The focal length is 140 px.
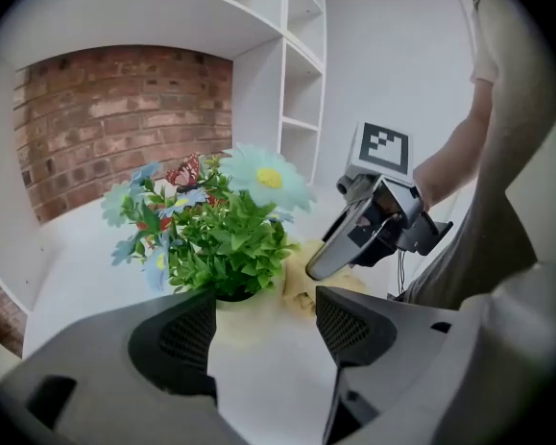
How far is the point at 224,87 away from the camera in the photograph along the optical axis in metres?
0.440

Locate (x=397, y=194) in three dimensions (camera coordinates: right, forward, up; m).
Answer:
(0.113, 0.116, 0.025)

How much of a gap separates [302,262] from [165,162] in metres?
0.555

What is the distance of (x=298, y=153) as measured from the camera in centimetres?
65.2

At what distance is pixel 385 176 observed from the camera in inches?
4.66

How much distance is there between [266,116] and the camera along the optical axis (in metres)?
0.378

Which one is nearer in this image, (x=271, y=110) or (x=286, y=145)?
(x=271, y=110)

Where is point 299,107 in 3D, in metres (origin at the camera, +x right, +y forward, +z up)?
(0.103, 0.547, 0.520)

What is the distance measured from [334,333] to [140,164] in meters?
0.610

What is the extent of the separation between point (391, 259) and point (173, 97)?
0.796m

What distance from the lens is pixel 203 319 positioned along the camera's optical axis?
0.216 feet

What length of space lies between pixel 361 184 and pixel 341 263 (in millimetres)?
90

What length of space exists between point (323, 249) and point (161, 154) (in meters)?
0.572

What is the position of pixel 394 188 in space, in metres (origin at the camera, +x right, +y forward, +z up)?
(0.111, 0.117, 0.031)

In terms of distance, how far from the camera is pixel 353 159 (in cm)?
12.7

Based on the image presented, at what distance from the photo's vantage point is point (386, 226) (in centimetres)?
15.3

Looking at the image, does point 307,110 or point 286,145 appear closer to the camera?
point 307,110

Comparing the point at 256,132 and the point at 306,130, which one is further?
the point at 306,130

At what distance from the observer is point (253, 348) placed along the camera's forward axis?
131mm

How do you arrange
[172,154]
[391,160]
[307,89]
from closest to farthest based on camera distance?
1. [391,160]
2. [172,154]
3. [307,89]

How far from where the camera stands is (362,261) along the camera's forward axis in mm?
188

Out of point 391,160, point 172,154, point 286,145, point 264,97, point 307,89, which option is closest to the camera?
point 391,160

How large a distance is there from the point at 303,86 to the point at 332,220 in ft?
1.946
